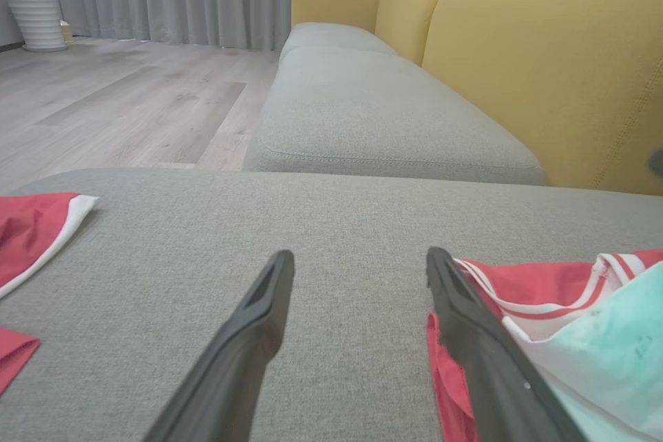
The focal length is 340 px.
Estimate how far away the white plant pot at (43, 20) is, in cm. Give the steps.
Real size: about 27.7 cm
Endpoints: (18, 25), (59, 18)
Apparent size = sqrt((59 - 18)^2 + (25 - 18)^2) = 42 px
Depth = focal length * real size / apparent size = 340 * 27.7 / 42 = 224.2 cm
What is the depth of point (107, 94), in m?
1.710
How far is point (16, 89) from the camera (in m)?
1.652
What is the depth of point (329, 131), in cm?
58.7
